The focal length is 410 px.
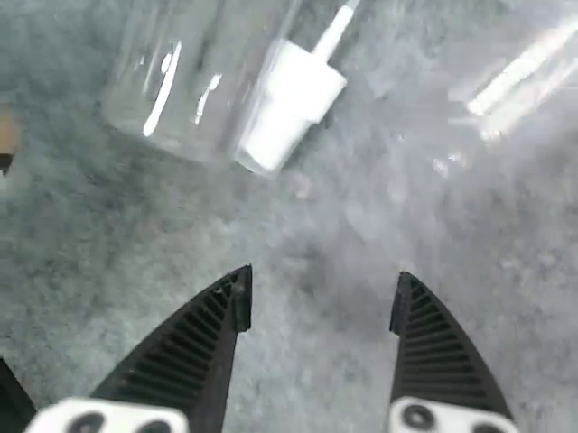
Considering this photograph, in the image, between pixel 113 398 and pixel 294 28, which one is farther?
pixel 294 28

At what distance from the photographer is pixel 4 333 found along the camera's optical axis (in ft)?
0.549

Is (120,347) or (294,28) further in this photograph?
(120,347)

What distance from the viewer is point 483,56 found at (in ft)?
0.479

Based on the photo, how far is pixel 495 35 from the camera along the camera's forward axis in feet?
0.473

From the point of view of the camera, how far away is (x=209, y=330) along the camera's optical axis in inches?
4.06

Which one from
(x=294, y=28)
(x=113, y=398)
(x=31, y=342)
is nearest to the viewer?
(x=113, y=398)

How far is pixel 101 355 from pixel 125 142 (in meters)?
0.091

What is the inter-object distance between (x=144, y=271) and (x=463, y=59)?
144 mm

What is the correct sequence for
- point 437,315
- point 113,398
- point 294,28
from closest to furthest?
point 113,398, point 437,315, point 294,28

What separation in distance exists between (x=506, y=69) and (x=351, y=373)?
13.6cm

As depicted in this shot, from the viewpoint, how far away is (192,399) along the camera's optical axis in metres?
0.083

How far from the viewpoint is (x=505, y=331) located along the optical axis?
179mm

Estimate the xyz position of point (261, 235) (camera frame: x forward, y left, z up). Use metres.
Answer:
(0.160, 0.014, -0.007)

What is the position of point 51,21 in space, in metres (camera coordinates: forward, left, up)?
(0.134, 0.081, 0.065)

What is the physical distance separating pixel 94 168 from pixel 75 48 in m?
0.041

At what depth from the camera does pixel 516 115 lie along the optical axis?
0.502 feet

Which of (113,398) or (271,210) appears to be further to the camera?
(271,210)

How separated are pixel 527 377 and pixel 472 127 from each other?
11.9 cm

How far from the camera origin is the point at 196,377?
8.9 cm

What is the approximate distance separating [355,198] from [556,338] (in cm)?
11.4

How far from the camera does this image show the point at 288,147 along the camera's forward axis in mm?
139

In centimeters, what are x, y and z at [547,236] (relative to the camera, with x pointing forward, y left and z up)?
(16.8, -10.3, -0.8)
